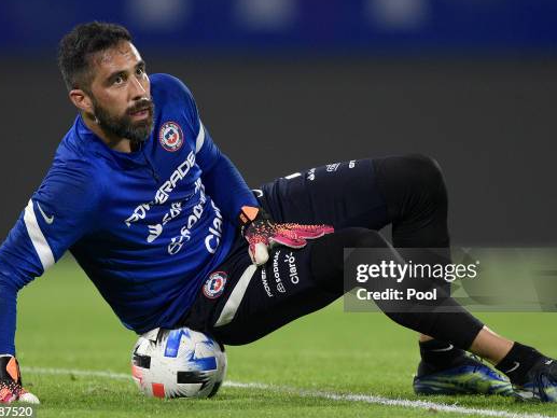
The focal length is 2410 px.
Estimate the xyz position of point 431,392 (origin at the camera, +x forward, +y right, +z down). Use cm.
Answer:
(1011, 64, 77)

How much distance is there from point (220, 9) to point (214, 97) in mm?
3855

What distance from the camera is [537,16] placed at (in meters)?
26.4

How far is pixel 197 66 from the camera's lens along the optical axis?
1155 inches

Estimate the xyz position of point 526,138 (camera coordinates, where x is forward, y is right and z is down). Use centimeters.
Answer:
(2951, 304, -86)

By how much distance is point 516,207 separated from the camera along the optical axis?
97.6 feet

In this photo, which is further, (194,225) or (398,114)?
(398,114)

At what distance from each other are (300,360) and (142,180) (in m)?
4.10

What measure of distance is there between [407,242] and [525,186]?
1976cm

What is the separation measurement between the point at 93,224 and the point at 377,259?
111 cm

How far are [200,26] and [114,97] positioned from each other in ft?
57.0

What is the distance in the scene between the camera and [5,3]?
26.8 metres

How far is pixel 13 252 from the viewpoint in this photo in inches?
357

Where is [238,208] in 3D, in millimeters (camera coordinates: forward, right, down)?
(10313, -171, -2)

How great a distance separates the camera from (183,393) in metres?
9.74

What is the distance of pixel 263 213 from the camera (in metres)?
10.2

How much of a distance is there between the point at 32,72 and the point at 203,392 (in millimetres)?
20800

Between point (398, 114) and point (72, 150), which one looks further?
point (398, 114)

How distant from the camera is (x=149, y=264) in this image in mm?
9775

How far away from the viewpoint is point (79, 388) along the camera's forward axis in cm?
1064
